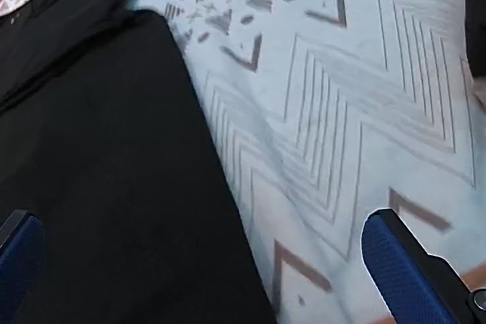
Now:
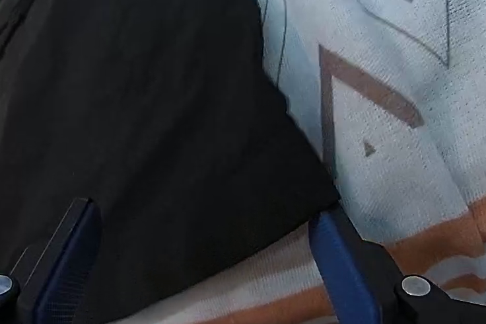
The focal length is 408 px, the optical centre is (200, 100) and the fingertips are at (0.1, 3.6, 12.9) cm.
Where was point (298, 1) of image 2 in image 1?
[263, 210]
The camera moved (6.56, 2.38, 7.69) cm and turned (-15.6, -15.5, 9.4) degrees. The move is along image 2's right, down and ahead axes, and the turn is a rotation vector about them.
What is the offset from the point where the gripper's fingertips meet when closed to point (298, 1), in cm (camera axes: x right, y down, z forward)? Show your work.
Match in image 1: (263, 210)
Lens distortion: small
Corrected for the turn = (263, 210) rotated by (15.6, 15.5, -9.4) degrees = (389, 79)
Parallax in x = 389 - 298 = 91 px
Pixels from centre = 389 - 200 = 189 px
Depth = (focal length * move right - pixels from centre * move ahead) / parallax = (408 * 6.56 - 189 * 7.69) / 91 = (2676.48 - 1453.41) / 91 = 1223.07 / 91 = 13.4 cm
Right of the camera ≈ 3.4 cm
Down from the camera ≈ -3.4 cm
Offset = (right, down, depth) - fingertips = (3.4, -3.4, 13.4) - (0.1, 3.6, 12.9) = (3.3, -7.0, 0.5) cm
Would the fingertips close on that exact spot? no
